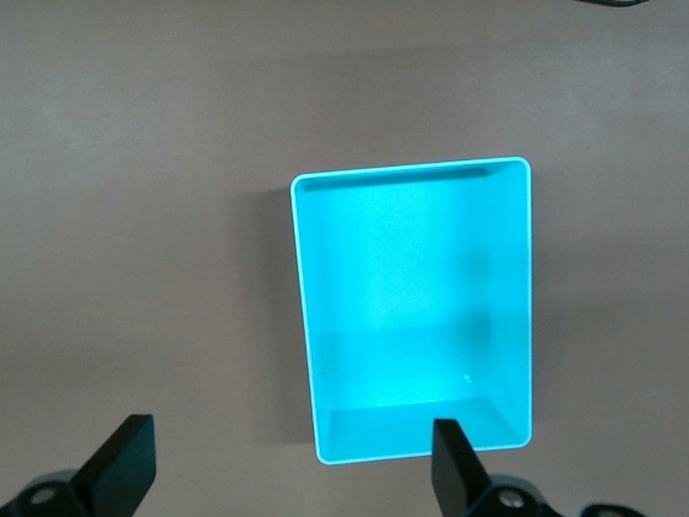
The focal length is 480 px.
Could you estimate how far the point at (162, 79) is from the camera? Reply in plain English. I'd estimate 54.2 cm.
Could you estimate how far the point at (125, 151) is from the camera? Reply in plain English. I'd estimate 55.4 cm.
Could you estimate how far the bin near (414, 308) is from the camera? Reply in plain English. I'd estimate 60.7 cm.
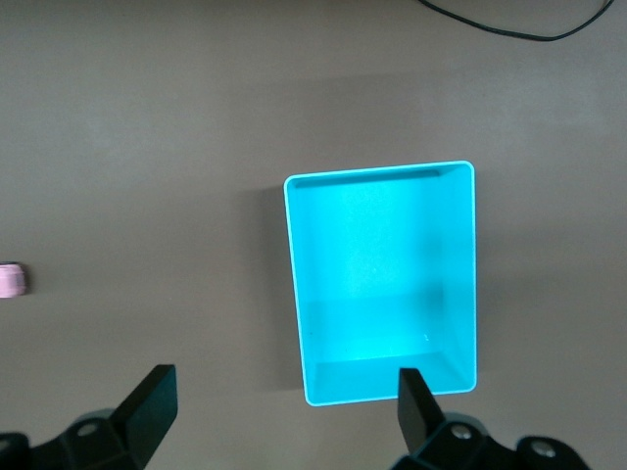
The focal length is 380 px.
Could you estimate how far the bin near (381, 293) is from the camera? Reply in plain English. I'd estimate 60.8 cm.
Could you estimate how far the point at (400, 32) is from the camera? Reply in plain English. I'd estimate 54.5 cm.
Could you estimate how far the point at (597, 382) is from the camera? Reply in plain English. I'd estimate 64.3 cm.
